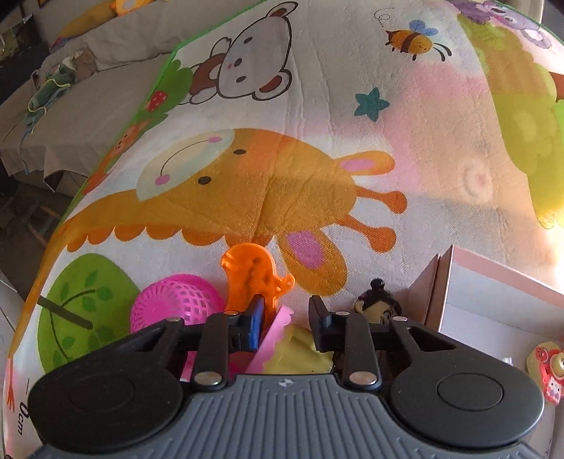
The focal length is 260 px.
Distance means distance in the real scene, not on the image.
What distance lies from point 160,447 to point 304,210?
0.209m

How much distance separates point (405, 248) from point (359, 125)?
0.558 feet

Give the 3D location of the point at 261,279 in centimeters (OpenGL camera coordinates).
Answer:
(-1.3, -2.2, -14.0)

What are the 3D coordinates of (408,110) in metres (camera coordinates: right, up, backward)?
(0.140, 0.145, -0.251)

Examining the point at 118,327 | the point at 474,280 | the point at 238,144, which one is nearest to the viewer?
the point at 474,280

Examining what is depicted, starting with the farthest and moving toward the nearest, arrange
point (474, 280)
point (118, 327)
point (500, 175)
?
point (500, 175) > point (118, 327) > point (474, 280)

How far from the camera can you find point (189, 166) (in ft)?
0.911

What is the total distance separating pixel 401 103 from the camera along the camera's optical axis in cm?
25.5

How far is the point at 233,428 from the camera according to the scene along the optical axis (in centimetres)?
4.2

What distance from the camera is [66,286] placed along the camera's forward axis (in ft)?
0.644

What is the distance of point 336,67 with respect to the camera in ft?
0.963

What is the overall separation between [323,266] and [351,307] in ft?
0.123

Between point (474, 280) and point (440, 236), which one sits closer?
point (474, 280)

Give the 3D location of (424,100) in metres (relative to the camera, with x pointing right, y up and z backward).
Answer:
(0.157, 0.154, -0.236)

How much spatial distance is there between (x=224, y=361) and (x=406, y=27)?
0.374 meters

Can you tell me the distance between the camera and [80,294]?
0.191 metres

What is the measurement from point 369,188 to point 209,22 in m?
0.970

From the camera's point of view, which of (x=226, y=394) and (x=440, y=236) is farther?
(x=440, y=236)

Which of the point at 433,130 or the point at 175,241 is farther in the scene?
the point at 433,130

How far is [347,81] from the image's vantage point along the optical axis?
289 mm

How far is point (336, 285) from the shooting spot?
188 millimetres

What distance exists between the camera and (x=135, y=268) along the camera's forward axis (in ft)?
0.668

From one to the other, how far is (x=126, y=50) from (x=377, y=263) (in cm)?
140.6
